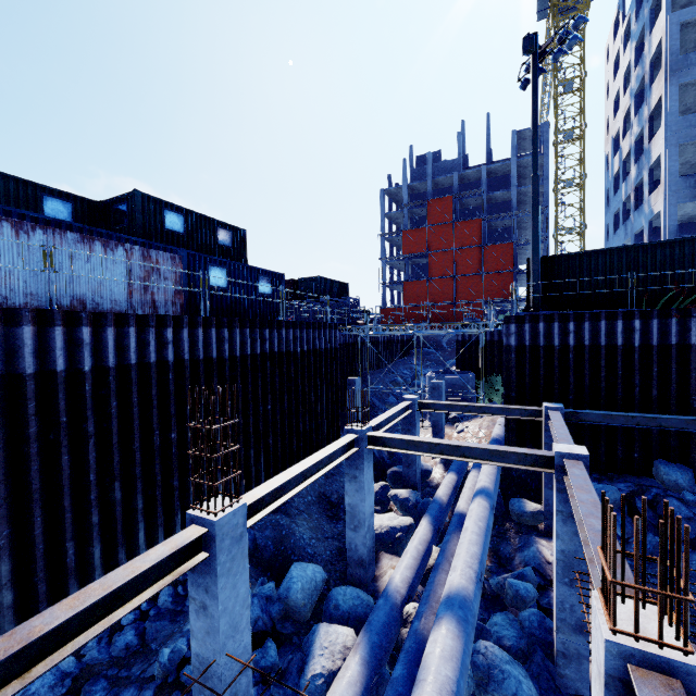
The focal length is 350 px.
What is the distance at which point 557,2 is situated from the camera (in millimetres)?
35156

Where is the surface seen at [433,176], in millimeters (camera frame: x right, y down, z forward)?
(14335, -28762, 58438)

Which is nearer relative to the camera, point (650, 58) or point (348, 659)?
point (348, 659)

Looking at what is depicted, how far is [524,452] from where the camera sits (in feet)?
25.2

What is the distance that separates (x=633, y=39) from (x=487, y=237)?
1044 inches

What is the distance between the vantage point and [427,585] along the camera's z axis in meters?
7.91

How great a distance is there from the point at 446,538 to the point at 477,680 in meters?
2.99

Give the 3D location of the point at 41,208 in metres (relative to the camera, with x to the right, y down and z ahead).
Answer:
(-11.35, -5.18, 12.91)

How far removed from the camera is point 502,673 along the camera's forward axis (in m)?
6.94

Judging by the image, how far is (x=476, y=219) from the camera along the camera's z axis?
50000 mm

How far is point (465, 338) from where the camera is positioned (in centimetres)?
2667

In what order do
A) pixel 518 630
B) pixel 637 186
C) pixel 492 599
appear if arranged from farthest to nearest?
pixel 637 186 → pixel 492 599 → pixel 518 630

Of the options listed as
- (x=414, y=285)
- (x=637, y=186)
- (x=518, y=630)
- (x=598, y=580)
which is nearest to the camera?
(x=598, y=580)

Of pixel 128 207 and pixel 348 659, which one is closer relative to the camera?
pixel 348 659

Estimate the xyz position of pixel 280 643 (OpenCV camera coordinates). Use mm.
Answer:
(-1405, 6101, 7191)

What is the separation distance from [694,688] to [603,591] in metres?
0.74

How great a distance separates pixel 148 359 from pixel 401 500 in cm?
971

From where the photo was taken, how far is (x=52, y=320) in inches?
278

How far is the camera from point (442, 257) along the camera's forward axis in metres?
52.4

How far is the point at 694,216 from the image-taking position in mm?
28031

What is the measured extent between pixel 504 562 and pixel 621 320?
31.0ft

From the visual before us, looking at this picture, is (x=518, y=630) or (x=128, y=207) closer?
(x=518, y=630)

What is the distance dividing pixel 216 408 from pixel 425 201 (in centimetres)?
5240
